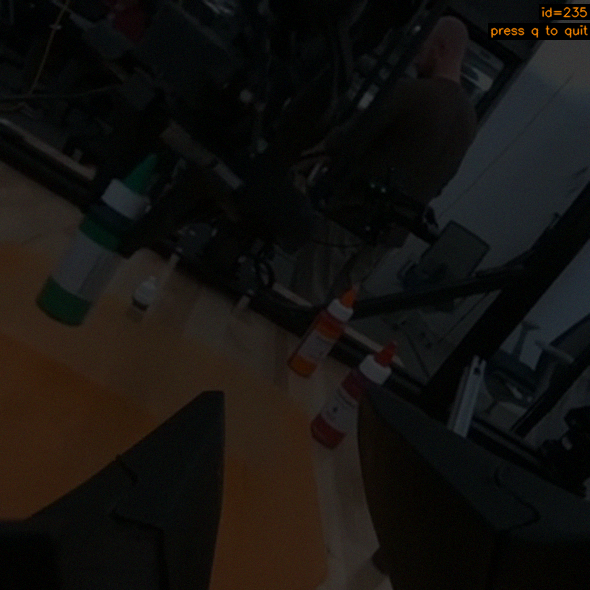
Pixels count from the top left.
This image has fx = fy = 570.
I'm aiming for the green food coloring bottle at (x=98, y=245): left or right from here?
left

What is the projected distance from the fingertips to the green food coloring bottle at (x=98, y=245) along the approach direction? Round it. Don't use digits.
twenty-five centimetres

